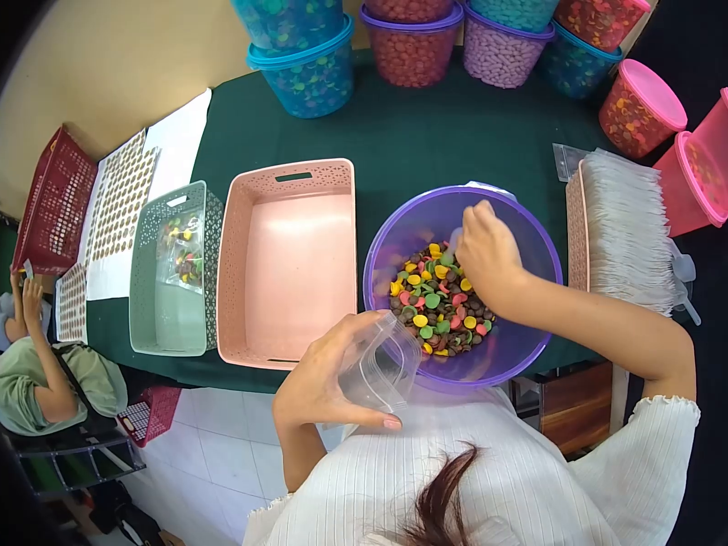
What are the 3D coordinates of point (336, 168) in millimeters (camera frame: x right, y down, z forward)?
(-48, -171, 438)

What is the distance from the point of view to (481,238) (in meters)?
0.244

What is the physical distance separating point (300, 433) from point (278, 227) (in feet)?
1.190

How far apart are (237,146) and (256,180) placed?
182 mm

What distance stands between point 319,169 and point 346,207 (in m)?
0.083

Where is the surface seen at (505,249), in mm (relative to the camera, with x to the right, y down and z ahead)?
(124, -20, 224)

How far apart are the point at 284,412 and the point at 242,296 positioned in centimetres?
29.5

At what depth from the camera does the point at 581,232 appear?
0.363m

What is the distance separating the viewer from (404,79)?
492 millimetres

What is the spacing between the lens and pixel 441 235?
16.81 inches

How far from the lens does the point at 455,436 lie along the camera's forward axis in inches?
8.49

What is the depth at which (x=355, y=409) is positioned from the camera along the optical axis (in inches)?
8.28

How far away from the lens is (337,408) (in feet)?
0.699

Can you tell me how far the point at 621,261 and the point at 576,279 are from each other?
3.55 inches

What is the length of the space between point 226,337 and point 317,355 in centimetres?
26.4

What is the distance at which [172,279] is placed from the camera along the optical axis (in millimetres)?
489

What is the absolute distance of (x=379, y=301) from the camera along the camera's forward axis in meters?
0.383

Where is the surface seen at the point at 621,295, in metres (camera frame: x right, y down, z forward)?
(0.387, 0.040, 0.288)
